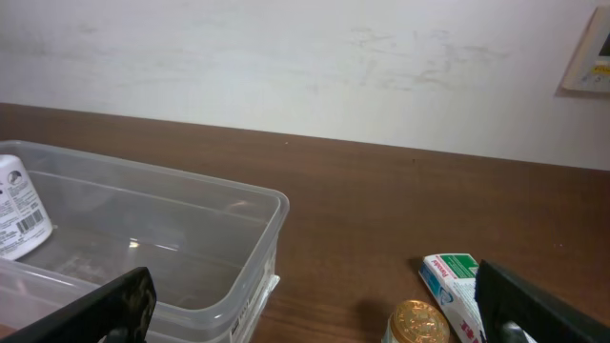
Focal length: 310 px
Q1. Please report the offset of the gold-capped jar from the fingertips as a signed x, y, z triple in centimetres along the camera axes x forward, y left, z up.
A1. [12.5, -8.3, -7.6]

